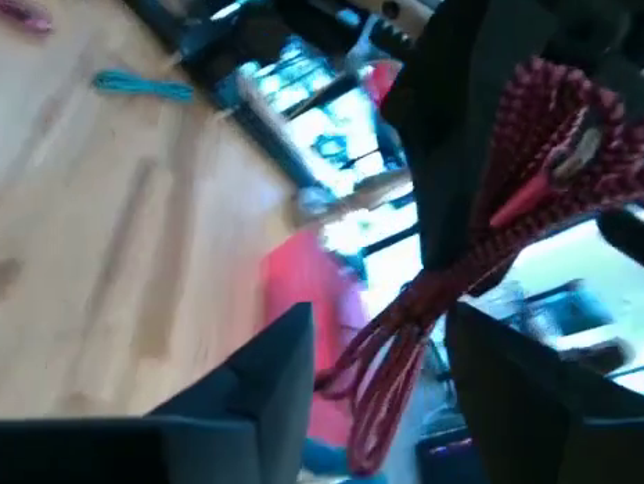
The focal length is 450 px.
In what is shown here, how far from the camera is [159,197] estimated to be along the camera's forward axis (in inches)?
20.13

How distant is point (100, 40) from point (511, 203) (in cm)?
57.4

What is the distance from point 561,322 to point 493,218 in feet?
12.003

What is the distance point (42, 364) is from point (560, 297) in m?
3.619

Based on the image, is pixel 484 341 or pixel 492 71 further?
pixel 492 71

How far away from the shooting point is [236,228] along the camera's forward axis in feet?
2.036

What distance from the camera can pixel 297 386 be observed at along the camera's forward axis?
83mm

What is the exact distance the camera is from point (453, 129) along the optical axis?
125mm

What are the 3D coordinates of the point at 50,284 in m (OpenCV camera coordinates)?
(-0.210, 0.033, 0.357)

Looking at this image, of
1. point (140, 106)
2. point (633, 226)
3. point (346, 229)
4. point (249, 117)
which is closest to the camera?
point (633, 226)

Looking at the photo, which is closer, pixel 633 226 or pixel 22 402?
pixel 633 226

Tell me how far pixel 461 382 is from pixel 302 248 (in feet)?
1.726

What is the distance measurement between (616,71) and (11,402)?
1.228ft

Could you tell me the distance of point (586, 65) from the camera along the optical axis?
141 millimetres

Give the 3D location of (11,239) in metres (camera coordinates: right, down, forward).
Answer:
(-0.232, -0.002, 0.346)

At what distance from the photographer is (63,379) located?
0.334 metres

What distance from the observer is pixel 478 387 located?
0.084 meters

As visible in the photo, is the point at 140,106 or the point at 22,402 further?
the point at 140,106

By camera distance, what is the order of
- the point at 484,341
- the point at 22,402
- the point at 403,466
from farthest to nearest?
1. the point at 403,466
2. the point at 22,402
3. the point at 484,341

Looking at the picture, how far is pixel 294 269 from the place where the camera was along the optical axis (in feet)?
1.958

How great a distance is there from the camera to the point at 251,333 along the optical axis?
55.2 centimetres

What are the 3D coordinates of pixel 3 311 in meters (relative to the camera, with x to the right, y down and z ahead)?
(-0.220, 0.048, 0.319)

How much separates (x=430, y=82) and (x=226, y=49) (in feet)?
2.014
